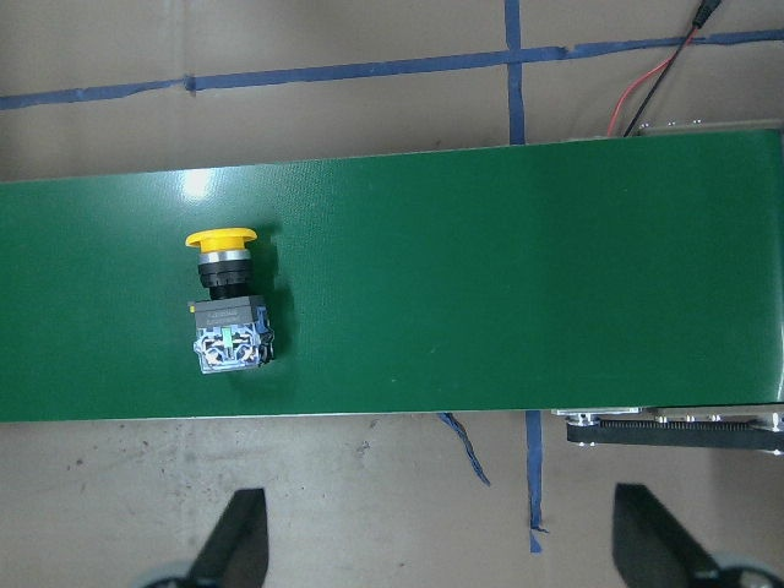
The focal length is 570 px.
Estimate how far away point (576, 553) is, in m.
0.386
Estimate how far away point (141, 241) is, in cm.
34.7
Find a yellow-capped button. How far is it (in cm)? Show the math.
Position in the image: (216, 239)
Edge pixels: (186, 243), (256, 236)
Size in the image = √((256 − 186)² + (243 − 236)²) = 70 px
Real size ≈ 3.9 cm
Depth = focal length × real size ÷ size in the image = 570 × 3.9 ÷ 70 = 31.8 cm
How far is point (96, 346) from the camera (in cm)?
34.7
